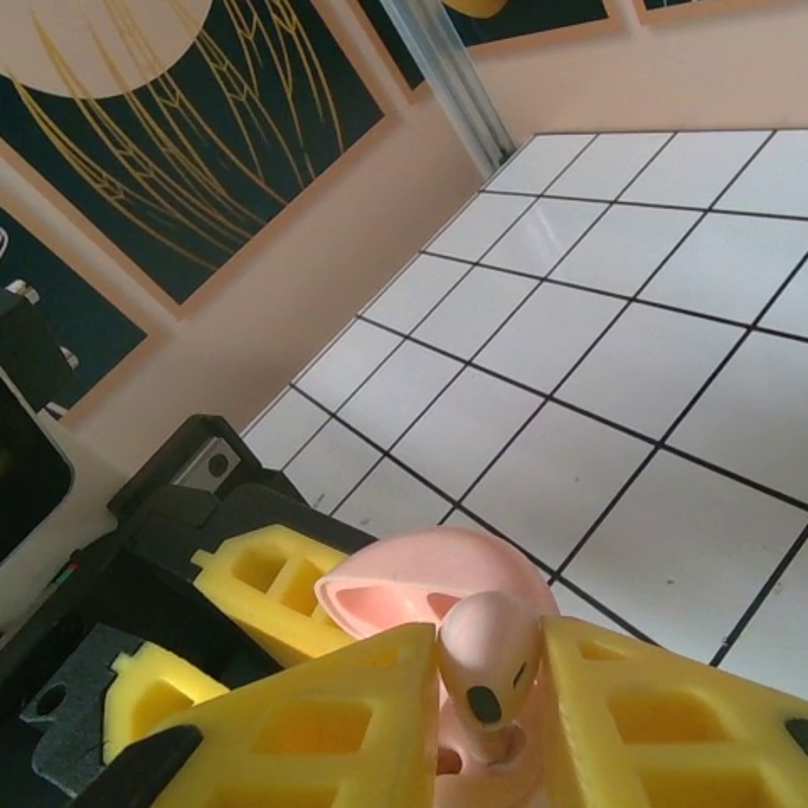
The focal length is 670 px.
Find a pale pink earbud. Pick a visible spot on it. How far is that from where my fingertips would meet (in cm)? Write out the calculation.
Where the fingertips would meet: pixel (487, 656), depth ≈ 9.3 cm
Pale pink earbud: pixel (490, 632), depth ≈ 8.2 cm
Forward = object depth - fingertip depth = 8.2 - 9.3 = -1.1 cm
Right of the fingertips ≈ 0.0 cm
Down from the fingertips ≈ -0.7 cm
Straight-line distance = √(forward² + right² + down²) = √((-1.1)² + 0.0² + (-0.7)²) = 1.3 cm
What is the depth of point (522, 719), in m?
0.090
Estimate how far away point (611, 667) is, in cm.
7.3
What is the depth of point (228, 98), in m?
0.645
